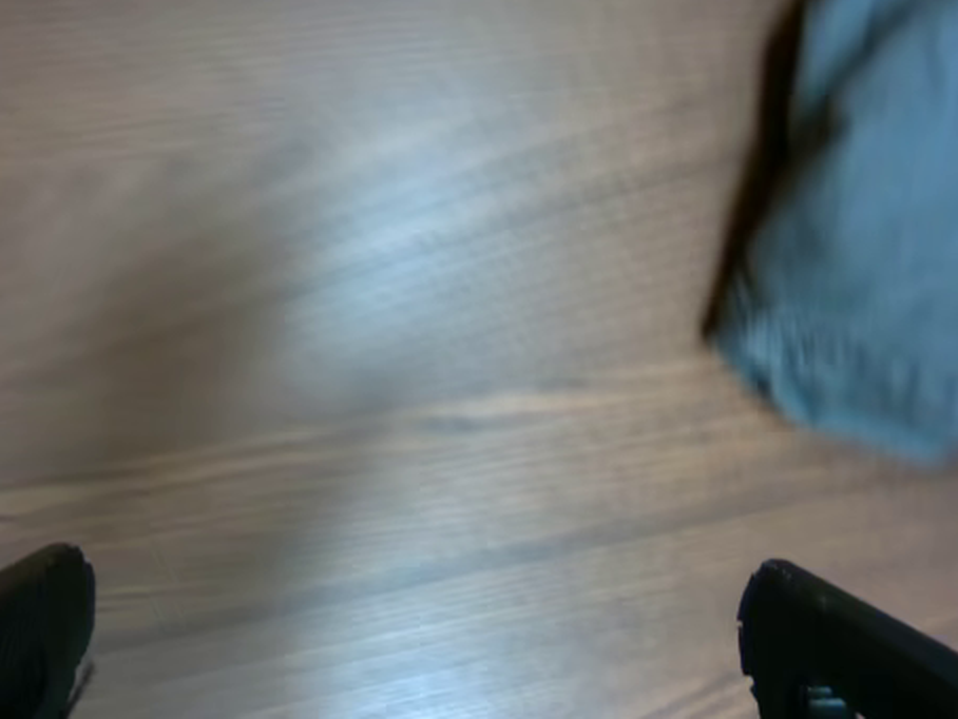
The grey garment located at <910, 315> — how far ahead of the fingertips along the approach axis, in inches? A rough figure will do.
8

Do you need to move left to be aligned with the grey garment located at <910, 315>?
No

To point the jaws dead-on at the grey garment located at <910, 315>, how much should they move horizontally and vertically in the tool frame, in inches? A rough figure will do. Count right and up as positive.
9, -2

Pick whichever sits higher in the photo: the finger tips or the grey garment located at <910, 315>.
The grey garment located at <910, 315>

